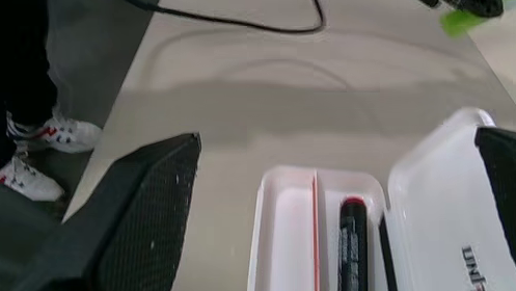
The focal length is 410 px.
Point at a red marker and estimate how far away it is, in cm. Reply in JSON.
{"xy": [353, 270], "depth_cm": 25.9}
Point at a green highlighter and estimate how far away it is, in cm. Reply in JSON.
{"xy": [457, 23], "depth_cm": 36.8}
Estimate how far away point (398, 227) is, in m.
0.285
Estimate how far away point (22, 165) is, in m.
0.909
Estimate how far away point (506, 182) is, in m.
0.089
